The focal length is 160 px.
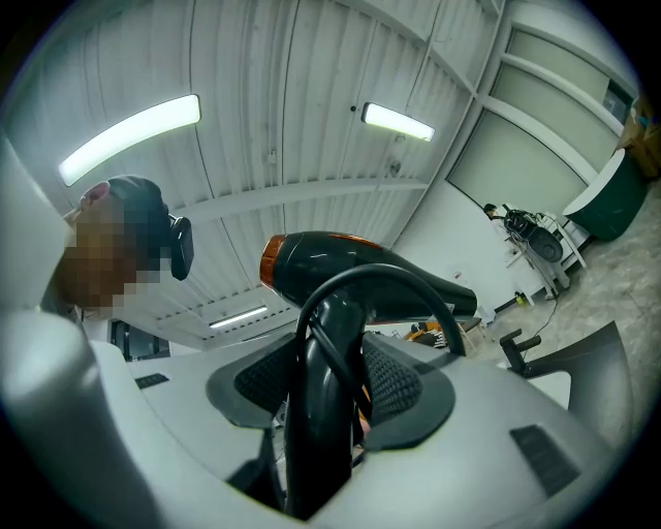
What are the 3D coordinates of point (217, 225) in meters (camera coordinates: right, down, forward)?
(-1.303, -0.391, 1.531)

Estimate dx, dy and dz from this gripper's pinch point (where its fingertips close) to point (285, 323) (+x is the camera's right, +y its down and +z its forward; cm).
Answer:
(-138.5, 188.3, 431.9)

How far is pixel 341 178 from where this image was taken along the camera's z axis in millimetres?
1878

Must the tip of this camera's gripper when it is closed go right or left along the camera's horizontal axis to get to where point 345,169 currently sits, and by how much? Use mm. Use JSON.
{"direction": "right", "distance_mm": 182}

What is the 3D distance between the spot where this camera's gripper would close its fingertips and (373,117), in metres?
1.66

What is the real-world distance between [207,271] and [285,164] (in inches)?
71.70

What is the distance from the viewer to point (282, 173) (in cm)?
147.0

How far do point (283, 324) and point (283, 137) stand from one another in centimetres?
456.1

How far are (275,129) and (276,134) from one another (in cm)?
4.8

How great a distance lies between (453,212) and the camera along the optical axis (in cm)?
248.3

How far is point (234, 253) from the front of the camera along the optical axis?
1966mm

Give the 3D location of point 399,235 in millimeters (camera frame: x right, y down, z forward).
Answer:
(1681, -620, 3682)

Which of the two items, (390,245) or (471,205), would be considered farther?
(390,245)

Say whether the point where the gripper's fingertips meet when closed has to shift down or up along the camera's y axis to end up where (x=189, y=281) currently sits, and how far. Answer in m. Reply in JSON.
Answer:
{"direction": "down", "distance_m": 0.270}

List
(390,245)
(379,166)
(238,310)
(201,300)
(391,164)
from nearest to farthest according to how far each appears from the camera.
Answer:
(391,164), (379,166), (201,300), (238,310), (390,245)

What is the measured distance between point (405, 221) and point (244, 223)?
3.24 metres

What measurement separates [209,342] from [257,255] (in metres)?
3.74

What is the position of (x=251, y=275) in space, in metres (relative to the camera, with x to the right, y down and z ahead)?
(-1.367, 0.263, 2.487)

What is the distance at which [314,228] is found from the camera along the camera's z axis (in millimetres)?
2411

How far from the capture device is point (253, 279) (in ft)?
8.56

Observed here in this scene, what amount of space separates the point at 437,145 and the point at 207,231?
3.80 m

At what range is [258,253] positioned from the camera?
7.225 feet

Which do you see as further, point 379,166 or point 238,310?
point 238,310

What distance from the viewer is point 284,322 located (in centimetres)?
442.3

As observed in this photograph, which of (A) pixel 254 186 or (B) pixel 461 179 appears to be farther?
(B) pixel 461 179

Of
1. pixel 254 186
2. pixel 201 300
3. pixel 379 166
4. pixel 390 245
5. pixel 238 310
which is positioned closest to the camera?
pixel 254 186

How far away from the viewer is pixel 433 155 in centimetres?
227.2
